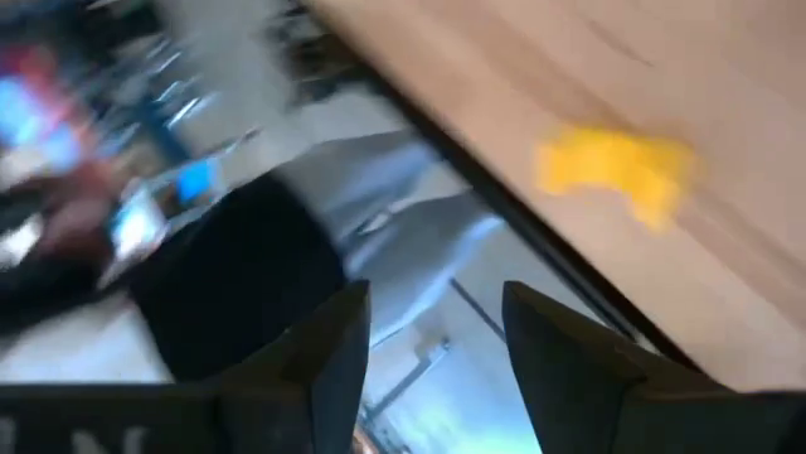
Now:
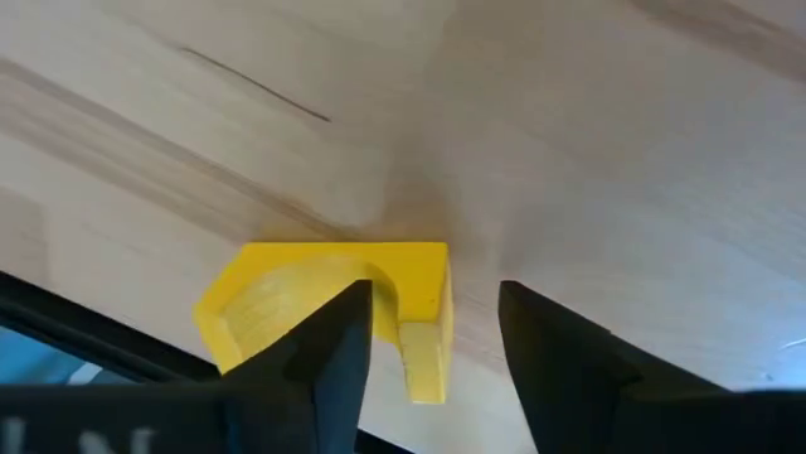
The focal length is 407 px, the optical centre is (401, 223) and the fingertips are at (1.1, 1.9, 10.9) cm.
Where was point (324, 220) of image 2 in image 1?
[623, 118]
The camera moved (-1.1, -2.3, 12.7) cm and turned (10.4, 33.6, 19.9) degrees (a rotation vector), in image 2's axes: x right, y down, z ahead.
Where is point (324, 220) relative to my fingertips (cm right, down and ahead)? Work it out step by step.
In image 1: (623, 118)
Lens distortion: small, but there's too little parallax to triangulate reliably
Depth ≈ 11.2 cm
Right of the camera = (x − centre x) × depth ÷ focal length = (324 − 401) × 11.2 ÷ 407 = -2.1 cm
Down from the camera = (y − centre y) × depth ÷ focal length = (220 − 223) × 11.2 ÷ 407 = -0.1 cm
Offset = (right, down, depth) − fingertips = (-2.1, -0.1, 11.2) − (1.1, 1.9, 10.9) = (-3.2, -2.0, 0.3) cm
Between the fingers? maybe
